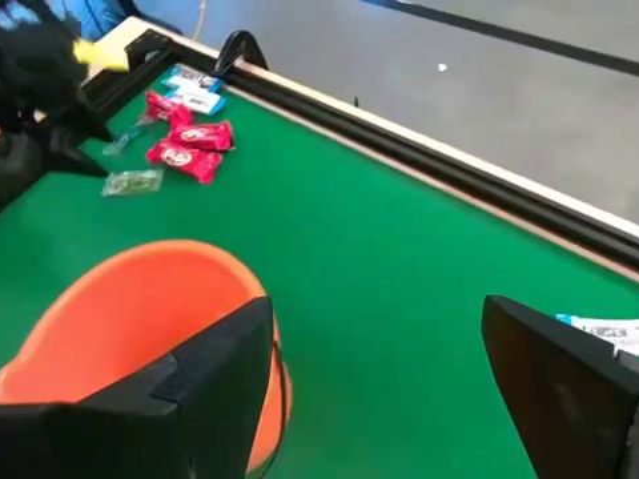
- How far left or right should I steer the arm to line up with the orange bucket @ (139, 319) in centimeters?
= left by 16.2
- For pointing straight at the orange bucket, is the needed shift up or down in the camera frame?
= down
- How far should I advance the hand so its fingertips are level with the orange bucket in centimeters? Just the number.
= 18.0
